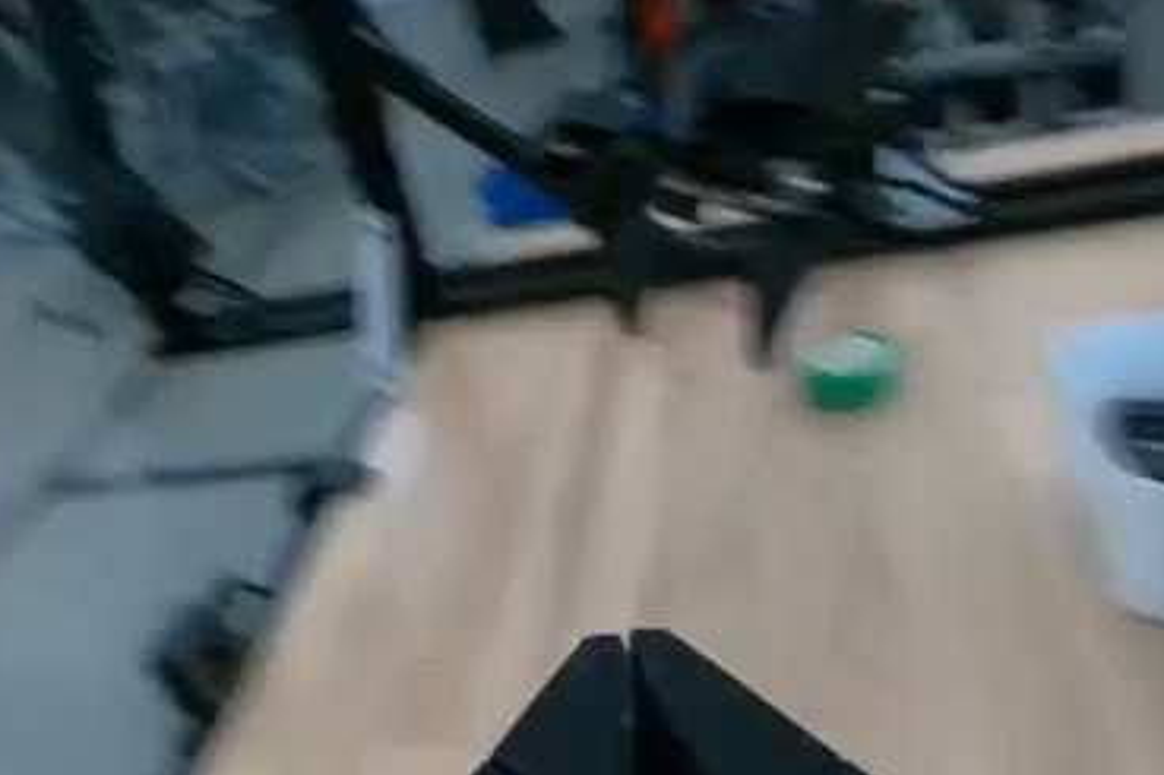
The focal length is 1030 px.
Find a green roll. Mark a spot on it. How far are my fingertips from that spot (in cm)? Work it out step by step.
Where the fingertips would meet: pixel (623, 673), depth ≈ 10.9 cm
Green roll: pixel (852, 365), depth ≈ 63.3 cm
Ahead = object depth - fingertip depth = 63.3 - 10.9 = 52.4 cm
Right of the fingertips ≈ 19.3 cm
Down from the fingertips ≈ -10.1 cm
Distance = √(ahead² + right² + down²) = √(52.4² + 19.3² + (-10.1)²) = 56.7 cm
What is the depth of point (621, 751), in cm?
7.6
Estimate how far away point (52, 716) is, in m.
1.937
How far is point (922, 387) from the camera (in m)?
0.639
